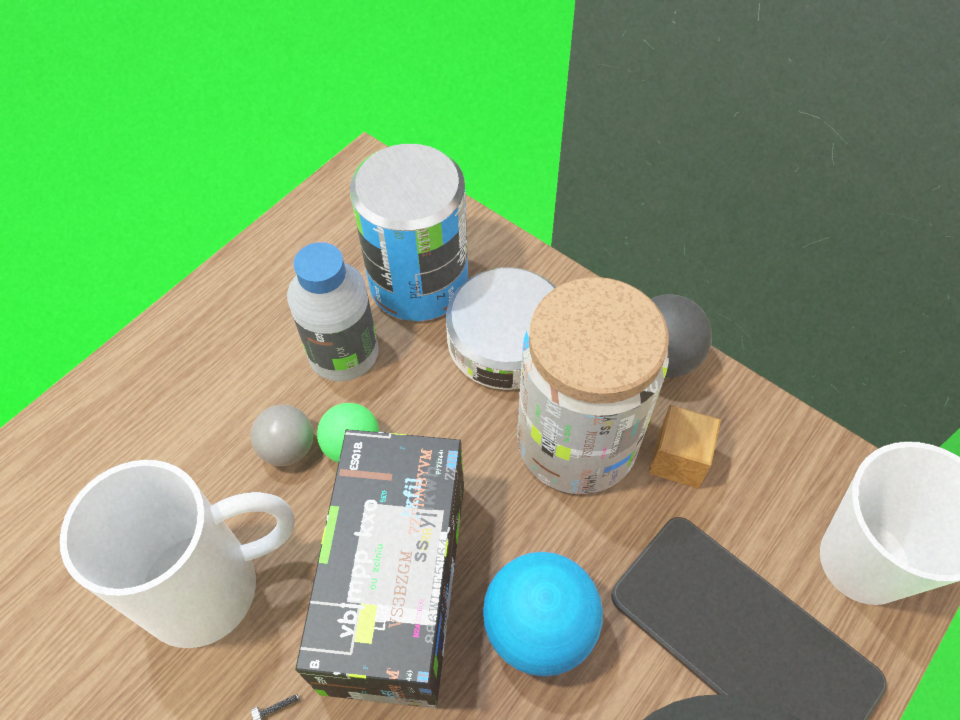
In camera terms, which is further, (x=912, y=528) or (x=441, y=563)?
(x=912, y=528)

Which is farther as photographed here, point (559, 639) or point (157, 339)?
point (157, 339)

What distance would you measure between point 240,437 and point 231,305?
0.11 metres

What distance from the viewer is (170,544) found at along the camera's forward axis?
1.725ft

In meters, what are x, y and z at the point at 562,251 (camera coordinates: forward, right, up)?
(1.254, 0.122, 0.160)

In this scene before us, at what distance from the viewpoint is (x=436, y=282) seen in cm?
57.9

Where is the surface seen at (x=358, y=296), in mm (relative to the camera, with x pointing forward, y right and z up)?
(537, -77, 40)

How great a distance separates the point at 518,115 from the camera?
5.620 feet

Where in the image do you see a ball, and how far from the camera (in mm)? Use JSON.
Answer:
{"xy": [543, 614], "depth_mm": 444}

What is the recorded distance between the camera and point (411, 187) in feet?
1.77

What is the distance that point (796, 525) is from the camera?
0.54 meters

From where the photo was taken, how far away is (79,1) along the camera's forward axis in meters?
1.91

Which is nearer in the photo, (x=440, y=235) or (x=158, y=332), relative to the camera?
(x=440, y=235)

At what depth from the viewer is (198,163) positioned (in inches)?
65.08

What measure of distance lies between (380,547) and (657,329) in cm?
18.9

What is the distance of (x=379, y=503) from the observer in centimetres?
46.8

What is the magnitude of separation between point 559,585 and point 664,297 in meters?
0.21

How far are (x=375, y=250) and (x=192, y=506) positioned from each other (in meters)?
0.20
